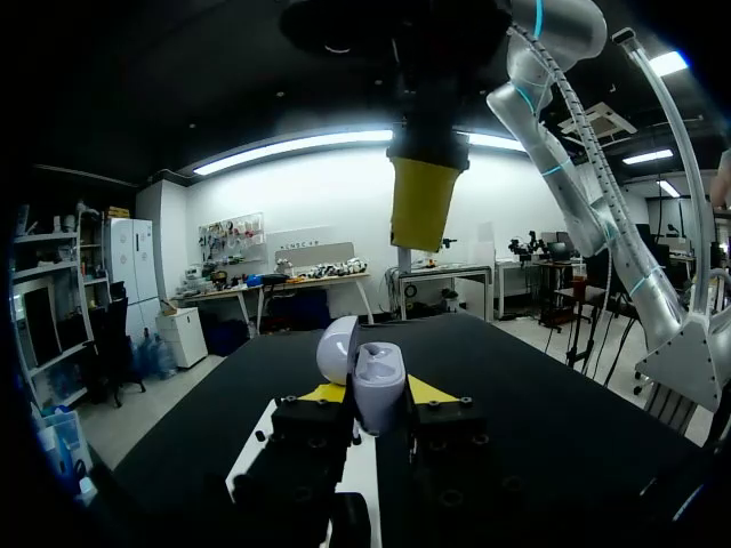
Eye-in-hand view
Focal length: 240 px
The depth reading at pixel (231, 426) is 9.9 inches.
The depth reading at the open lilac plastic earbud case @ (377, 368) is 4.1 inches.
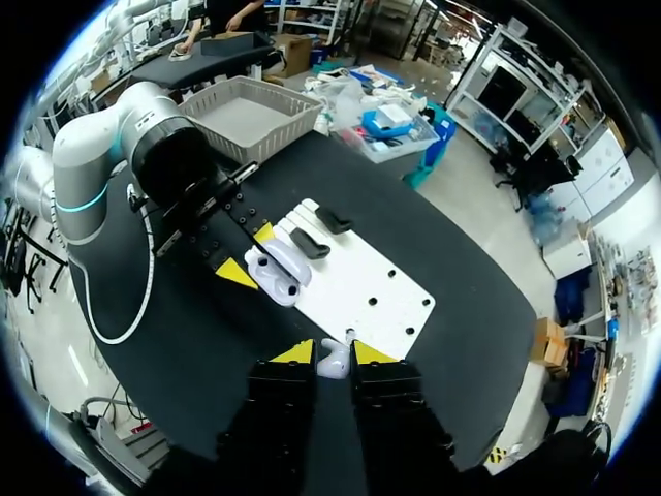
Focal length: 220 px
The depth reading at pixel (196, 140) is 4.9 inches.
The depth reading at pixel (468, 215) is 63.3 inches.
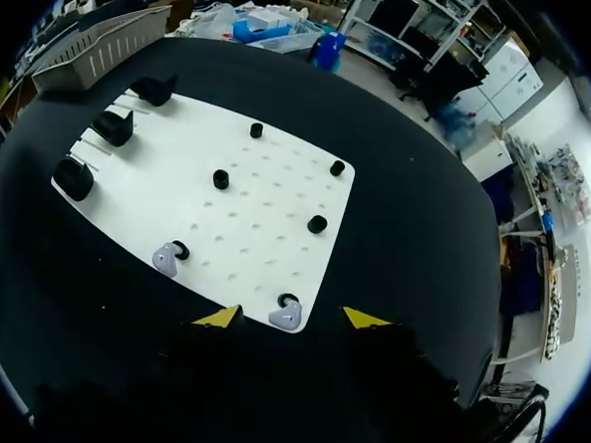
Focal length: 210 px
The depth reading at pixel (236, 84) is 8.5 inches.
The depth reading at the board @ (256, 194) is 6.3 inches.
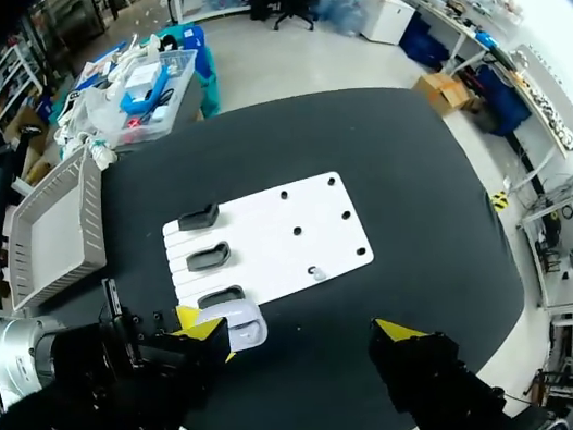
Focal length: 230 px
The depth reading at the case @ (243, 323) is 5.9 inches.
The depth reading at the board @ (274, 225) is 13.4 inches.
